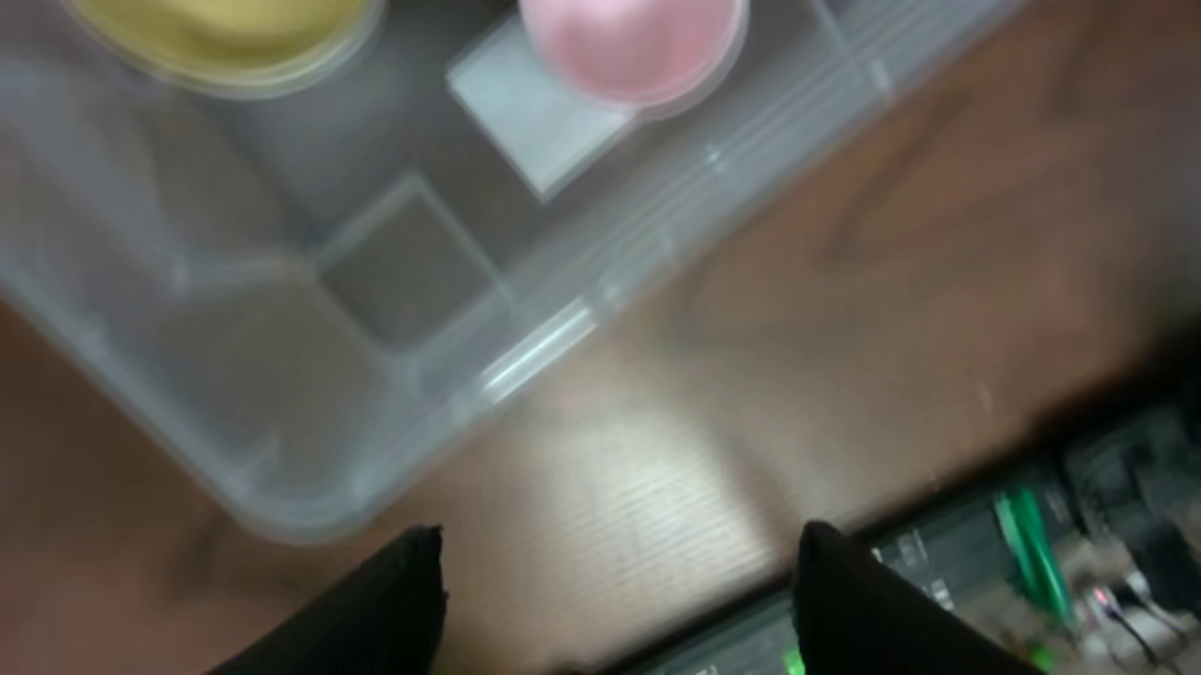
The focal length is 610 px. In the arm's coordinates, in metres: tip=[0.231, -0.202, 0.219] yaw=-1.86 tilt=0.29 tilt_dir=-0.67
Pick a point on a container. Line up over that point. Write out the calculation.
Container: pixel (314, 261)
Spot straight below the gripper: (555, 322)
Error right in the picture ≈ -0.120 m
Error up in the picture ≈ 0.031 m
Picture right, in the arm's axes = (cos(yaw), sin(yaw)) = (cos(-1.86), sin(-1.86)) = (-0.285, -0.958)
Picture up, in the arm's axes = (-sin(yaw), cos(yaw)) = (0.958, -0.285)
Move = error right · picture right + error up · picture up = -0.120 · (-0.285, -0.958) + 0.031 · (0.958, -0.285) = (0.064, 0.106) m
Target = tip + move = (0.231, -0.202) + (0.064, 0.106) = (0.295, -0.096) m
Length of the move = √(0.064² + 0.106²) = 0.124 m
Lined up to begin with (within 0.02 m)? 0.124 ≥ 0.02, so no
